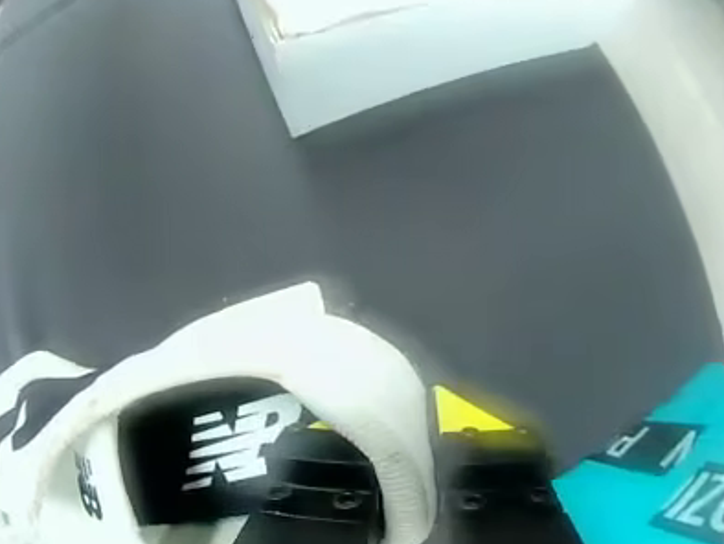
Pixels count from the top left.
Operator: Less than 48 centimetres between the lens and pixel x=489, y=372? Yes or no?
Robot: yes
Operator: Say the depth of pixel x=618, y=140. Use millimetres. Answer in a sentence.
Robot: From the viewpoint of this photo, pixel x=618, y=140 is 265 millimetres away.
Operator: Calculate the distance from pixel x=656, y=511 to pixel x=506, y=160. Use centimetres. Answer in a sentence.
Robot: Taking depth into account, pixel x=656, y=511 and pixel x=506, y=160 are 25.3 centimetres apart.
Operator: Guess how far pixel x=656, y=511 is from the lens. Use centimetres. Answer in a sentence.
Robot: Relative to the camera, pixel x=656, y=511 sits at a depth of 13.3 centimetres.
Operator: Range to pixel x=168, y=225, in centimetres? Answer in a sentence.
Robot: The depth of pixel x=168, y=225 is 24.5 centimetres.
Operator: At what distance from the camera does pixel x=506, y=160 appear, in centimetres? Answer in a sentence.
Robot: From the lens, pixel x=506, y=160 is about 25.8 centimetres away.
